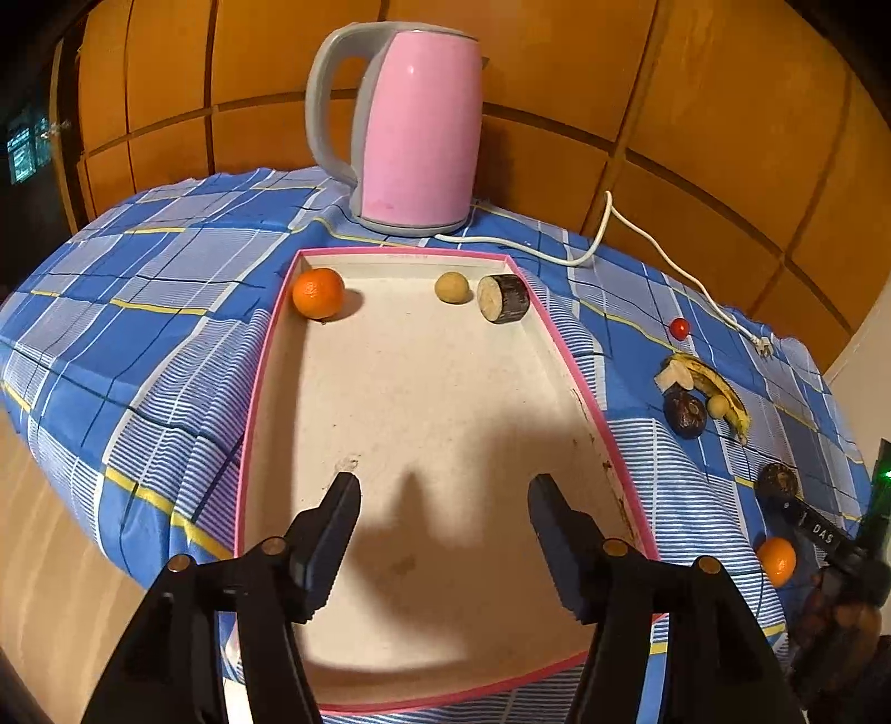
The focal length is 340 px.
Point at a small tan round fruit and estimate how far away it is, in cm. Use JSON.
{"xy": [450, 287], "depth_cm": 26.4}
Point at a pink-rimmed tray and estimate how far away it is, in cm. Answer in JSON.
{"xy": [444, 408], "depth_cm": 20.6}
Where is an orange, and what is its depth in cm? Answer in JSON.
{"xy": [317, 292], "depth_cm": 21.8}
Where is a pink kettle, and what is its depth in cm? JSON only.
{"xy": [419, 104], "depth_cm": 24.0}
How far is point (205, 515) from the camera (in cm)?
12.2
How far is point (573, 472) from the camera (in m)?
0.189
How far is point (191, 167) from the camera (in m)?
0.489
